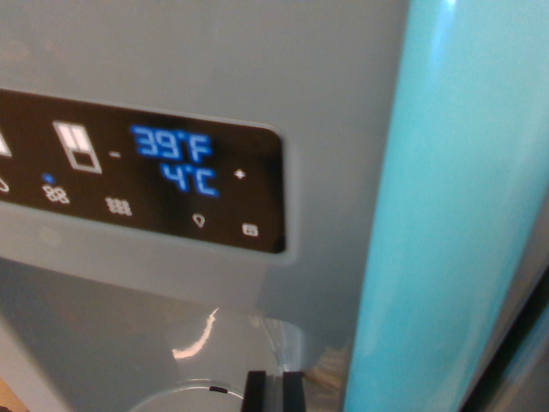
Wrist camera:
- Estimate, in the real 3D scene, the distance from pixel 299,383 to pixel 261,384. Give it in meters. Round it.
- 0.01 m
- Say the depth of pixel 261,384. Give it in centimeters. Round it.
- 14 cm
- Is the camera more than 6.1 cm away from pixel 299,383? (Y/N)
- Y
